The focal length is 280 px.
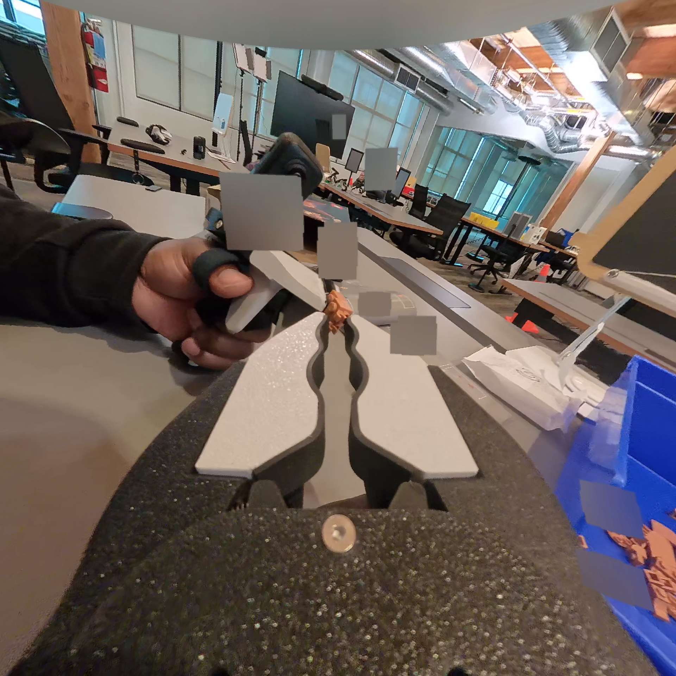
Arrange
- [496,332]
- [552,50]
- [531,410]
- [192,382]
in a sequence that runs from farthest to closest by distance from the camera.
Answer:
1. [552,50]
2. [496,332]
3. [531,410]
4. [192,382]

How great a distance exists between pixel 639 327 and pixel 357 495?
2285 mm

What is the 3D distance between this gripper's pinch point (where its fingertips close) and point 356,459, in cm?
8.1

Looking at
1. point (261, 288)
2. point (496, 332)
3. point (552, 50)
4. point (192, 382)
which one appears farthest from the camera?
point (552, 50)

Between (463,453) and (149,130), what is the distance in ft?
7.936

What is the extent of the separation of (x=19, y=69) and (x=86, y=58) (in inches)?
32.61

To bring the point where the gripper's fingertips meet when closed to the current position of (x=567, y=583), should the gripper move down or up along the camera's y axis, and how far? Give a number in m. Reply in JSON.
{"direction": "down", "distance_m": 0.051}

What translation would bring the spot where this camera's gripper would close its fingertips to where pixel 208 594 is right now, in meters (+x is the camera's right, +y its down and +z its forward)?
(-0.019, 0.048, -0.102)

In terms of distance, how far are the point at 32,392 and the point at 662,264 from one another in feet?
2.314

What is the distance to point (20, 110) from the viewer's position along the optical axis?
2187 mm

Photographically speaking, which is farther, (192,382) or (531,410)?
(531,410)

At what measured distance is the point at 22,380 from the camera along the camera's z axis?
0.194m

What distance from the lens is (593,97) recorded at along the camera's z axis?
3.806m

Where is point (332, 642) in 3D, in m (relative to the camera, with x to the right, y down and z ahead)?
(-0.001, 0.041, 0.039)

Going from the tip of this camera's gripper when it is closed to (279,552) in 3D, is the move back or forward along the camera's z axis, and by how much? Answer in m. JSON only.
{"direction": "back", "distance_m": 0.097}

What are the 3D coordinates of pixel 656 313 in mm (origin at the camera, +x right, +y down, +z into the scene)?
(2348, -180, 2091)

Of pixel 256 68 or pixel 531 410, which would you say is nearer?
pixel 531 410

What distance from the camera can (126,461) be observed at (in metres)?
0.173

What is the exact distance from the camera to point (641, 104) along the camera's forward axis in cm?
401.8

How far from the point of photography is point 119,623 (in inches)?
1.56

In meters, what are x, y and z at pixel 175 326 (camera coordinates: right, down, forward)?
(-0.127, -0.009, 0.222)

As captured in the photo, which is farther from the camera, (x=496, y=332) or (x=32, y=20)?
(x=32, y=20)

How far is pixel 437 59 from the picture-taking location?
4952 mm

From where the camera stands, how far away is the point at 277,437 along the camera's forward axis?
0.071m

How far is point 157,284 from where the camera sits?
0.682 ft

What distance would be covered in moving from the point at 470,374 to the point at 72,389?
407mm

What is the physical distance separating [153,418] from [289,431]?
0.178 m
